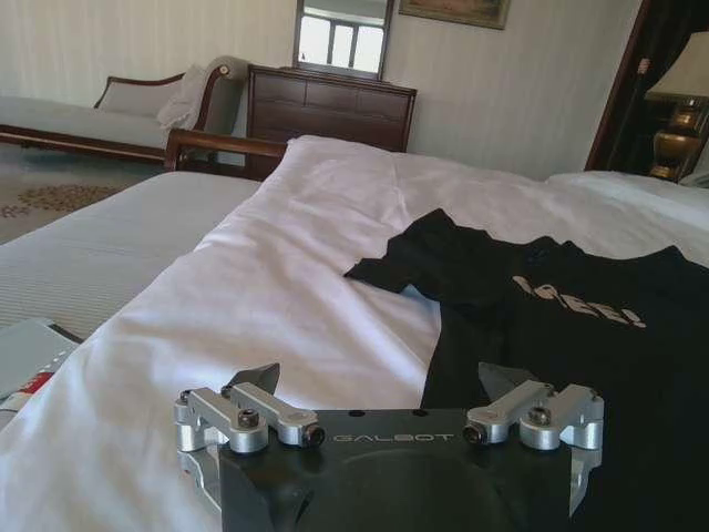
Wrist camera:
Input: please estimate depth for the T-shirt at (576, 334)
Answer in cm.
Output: Around 45.0 centimeters
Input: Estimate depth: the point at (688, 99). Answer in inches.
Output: Around 84.3 inches
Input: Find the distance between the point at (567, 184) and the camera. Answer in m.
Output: Around 1.713 meters
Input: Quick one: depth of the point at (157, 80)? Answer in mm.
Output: Around 3330 millimeters
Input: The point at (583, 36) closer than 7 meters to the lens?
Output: Yes
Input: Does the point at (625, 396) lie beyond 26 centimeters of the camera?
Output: Yes
